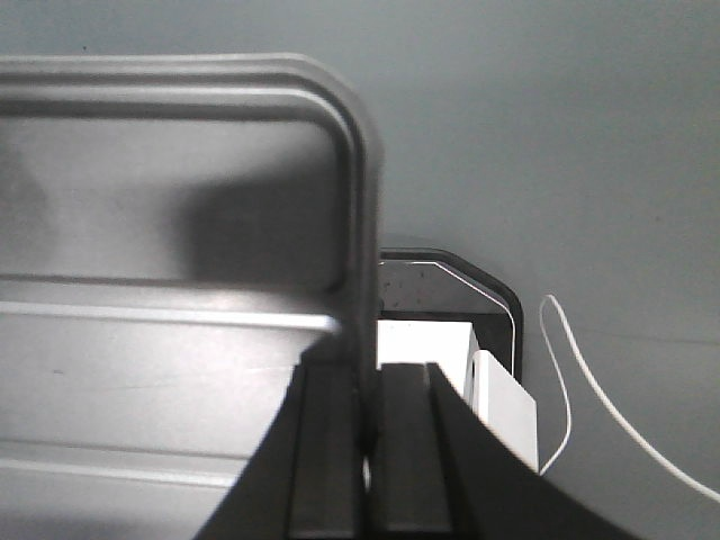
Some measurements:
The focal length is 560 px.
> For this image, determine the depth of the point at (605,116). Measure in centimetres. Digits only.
90.6
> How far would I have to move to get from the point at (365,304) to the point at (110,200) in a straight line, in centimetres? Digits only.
6.8
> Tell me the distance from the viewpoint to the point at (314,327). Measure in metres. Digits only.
0.140
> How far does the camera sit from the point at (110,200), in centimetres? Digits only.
13.9
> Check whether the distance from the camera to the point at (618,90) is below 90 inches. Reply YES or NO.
YES.
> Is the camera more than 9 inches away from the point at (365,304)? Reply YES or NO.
NO.
